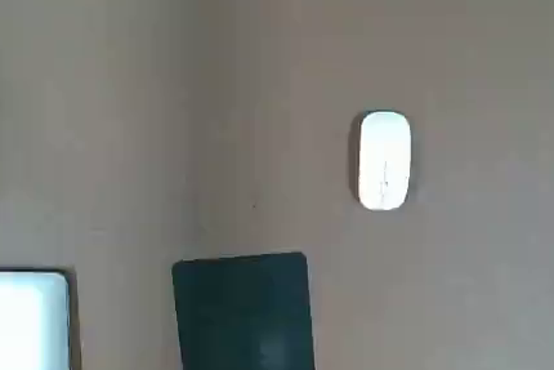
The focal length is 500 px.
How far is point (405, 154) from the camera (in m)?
0.578
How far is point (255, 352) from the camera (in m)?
0.619
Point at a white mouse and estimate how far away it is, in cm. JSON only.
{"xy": [385, 145], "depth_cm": 57.7}
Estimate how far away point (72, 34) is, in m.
0.576
